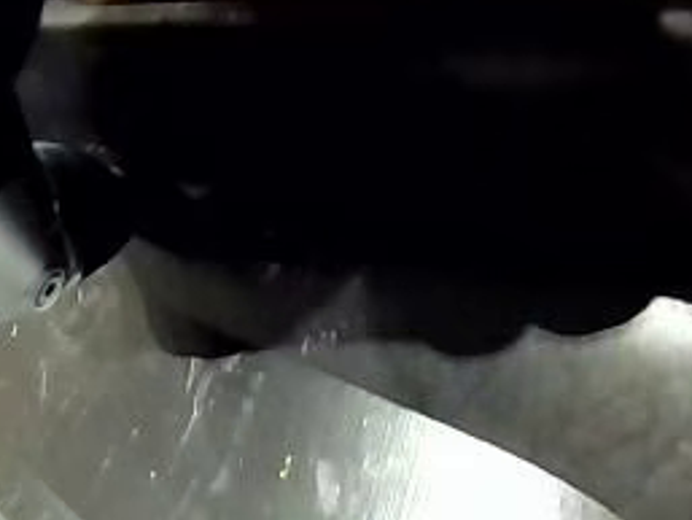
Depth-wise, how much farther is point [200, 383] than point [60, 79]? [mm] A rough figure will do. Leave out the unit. 26
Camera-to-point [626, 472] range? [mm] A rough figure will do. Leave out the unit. 114
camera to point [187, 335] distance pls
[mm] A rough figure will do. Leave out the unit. 129
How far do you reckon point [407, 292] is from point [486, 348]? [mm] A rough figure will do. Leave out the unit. 12
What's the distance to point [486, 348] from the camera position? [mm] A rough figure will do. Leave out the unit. 115
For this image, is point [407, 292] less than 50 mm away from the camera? no
